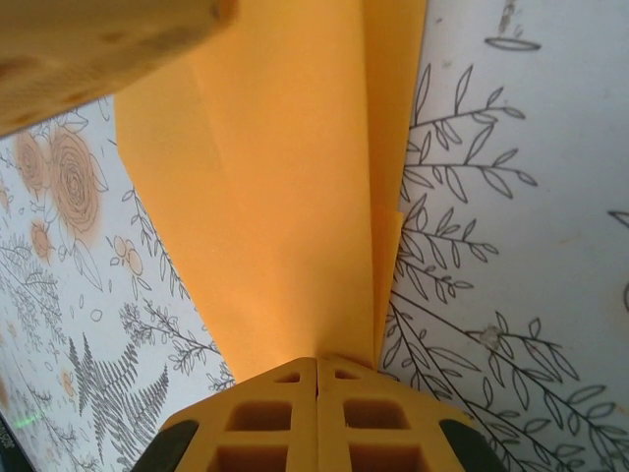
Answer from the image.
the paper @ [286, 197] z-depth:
0.085 meters.
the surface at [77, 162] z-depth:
0.150 meters.
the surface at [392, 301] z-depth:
0.080 meters.
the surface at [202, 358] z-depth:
0.126 meters.
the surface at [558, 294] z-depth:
0.061 meters.
